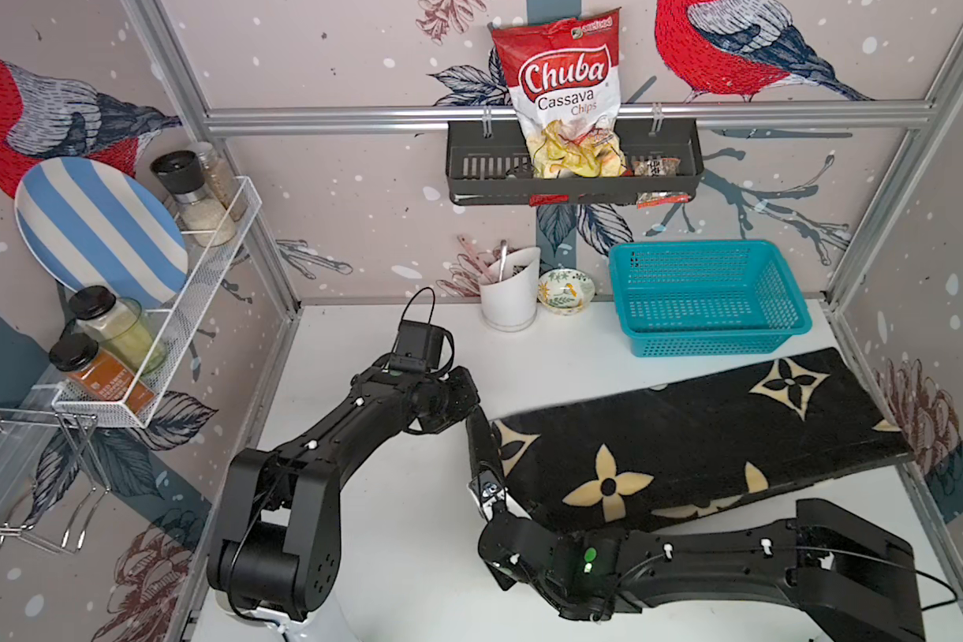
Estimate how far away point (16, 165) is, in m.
0.644
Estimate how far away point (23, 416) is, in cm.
61.8
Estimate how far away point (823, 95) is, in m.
0.956
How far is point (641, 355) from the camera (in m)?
1.125
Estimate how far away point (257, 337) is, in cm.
118.9
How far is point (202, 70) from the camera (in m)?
0.906
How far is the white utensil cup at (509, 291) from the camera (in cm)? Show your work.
Endpoints: (507, 331), (511, 251)
Physical span ≈ 16.1 cm
Apparent span = √((511 − 507)² + (331 − 251)²) = 80 px
Focal length ≈ 570 px
Distance = focal length × physical span ÷ apparent span = 570 × 16.1 ÷ 80 = 114.7 cm
